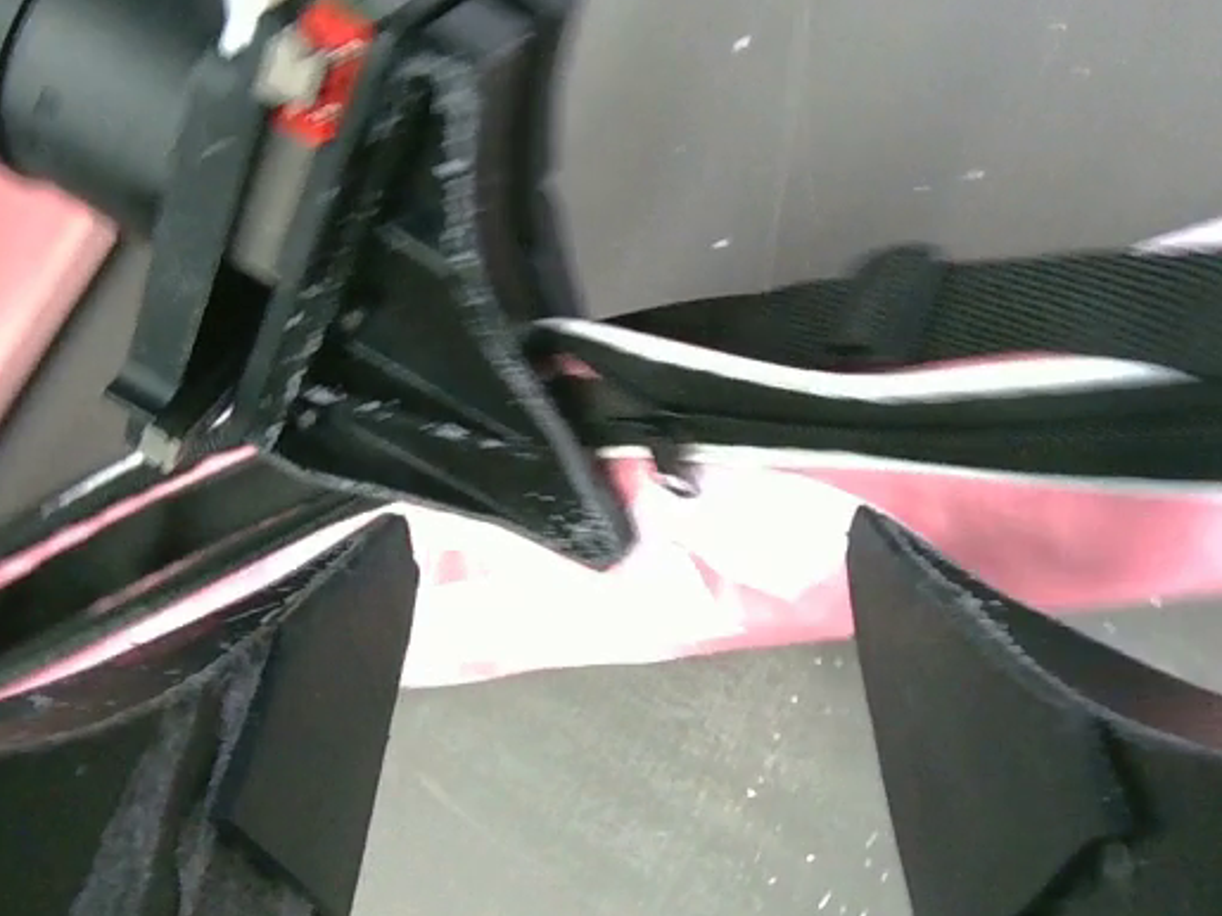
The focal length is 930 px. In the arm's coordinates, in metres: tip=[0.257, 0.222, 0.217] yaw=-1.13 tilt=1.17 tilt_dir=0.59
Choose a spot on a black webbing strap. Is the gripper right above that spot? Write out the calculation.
Black webbing strap: pixel (1002, 309)
Where the gripper would land: (726, 567)
Gap right in the picture ≈ 0.059 m
Gap up in the picture ≈ 0.034 m
Picture right, in the arm's axes = (cos(yaw), sin(yaw)) = (cos(-1.13), sin(-1.13)) = (0.427, -0.904)
Picture up, in the arm's axes = (-sin(yaw), cos(yaw)) = (0.904, 0.427)
Move = gap right × picture right + gap up × picture up = 0.059 × (0.427, -0.904) + 0.034 × (0.904, 0.427) = (0.056, -0.039) m
New position = tip + move = (0.257, 0.222) + (0.056, -0.039) = (0.313, 0.183) m
Length of the move = √(0.056² + (-0.039)²) = 0.068 m
Lined up (within 0.02 m)? 0.068 ≥ 0.02, so no
